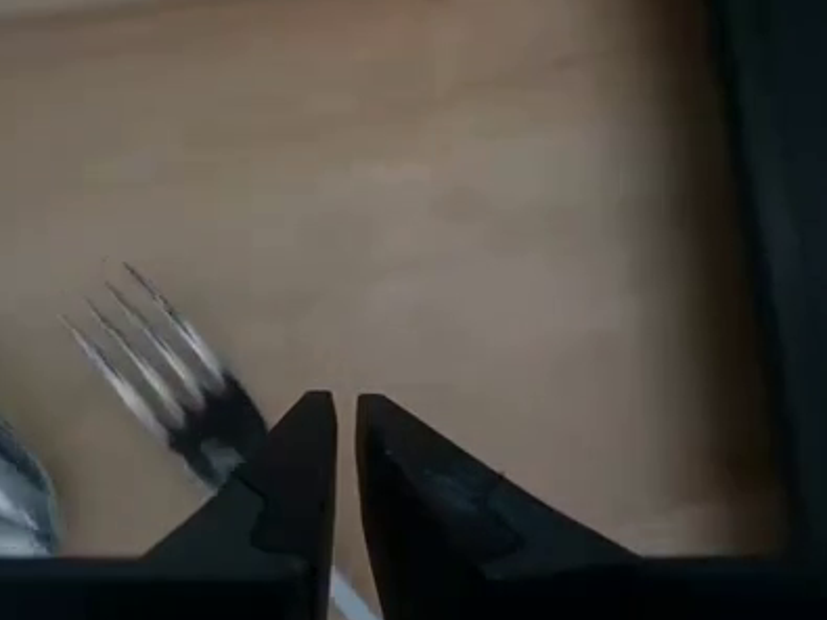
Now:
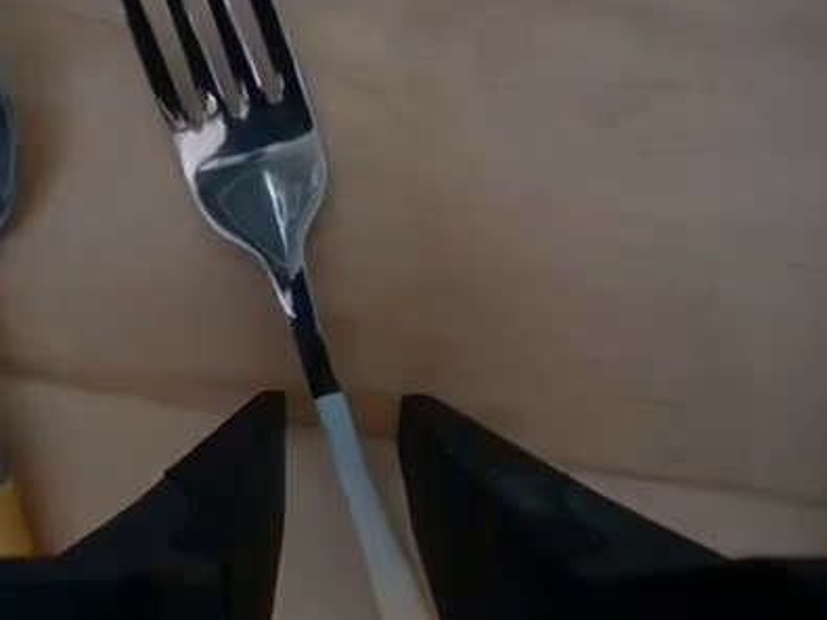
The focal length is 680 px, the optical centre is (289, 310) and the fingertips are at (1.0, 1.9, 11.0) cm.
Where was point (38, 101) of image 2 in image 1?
[53, 458]
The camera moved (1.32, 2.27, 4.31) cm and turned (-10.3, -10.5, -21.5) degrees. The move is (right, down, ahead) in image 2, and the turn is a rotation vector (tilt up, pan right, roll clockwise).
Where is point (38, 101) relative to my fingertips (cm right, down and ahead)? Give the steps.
Same point in image 1: (53, 458)
Lens distortion: small
With the camera's turn undone = (53, 458) rotated by (10.3, 10.5, 21.5) degrees = (172, 264)
Parallax in y = 264 - 101 = 163 px
Pixels from centre = 264 - 310 = -46 px
Depth = (focal length · move down - pixels from centre · move ahead) / parallax = (680 · 2.27 - (-46) · 4.31) / 163 = (1543.6 - (-198.26)) / 163 = 1741.86 / 163 = 10.7 cm
Right of the camera = (x - centre x) · depth / focal length = (38 - 289) · 10.7 / 680 = -3.9 cm
Down from the camera = (y - centre y) · depth / focal length = (101 - 310) · 10.7 / 680 = -3.3 cm
Offset = (right, down, depth) - fingertips = (-3.9, -3.3, 10.7) - (1.0, 1.9, 11.0) = (-4.9, -5.2, -0.3) cm
Would the fingertips close on that exact spot? no
